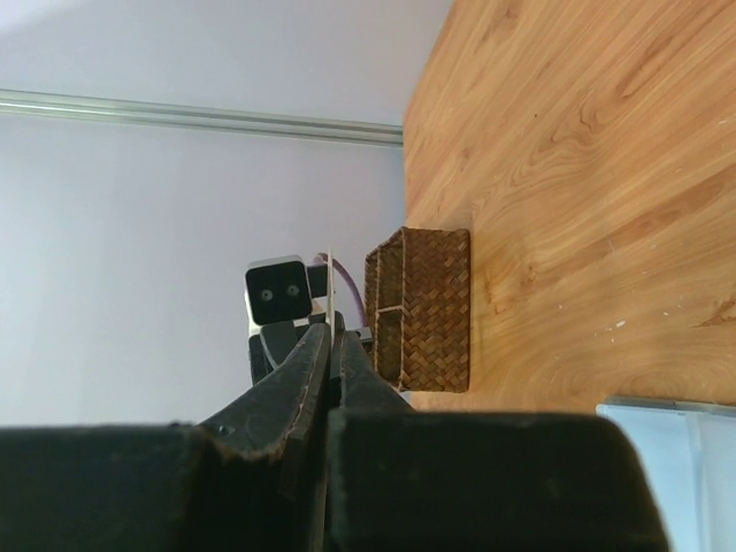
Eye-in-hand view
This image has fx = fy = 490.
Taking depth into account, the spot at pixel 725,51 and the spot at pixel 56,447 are 12.7 in apart.
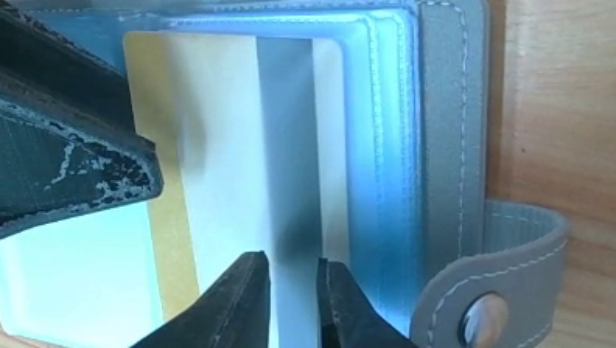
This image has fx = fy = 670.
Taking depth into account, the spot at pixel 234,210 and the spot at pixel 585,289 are 3.0 in apart.
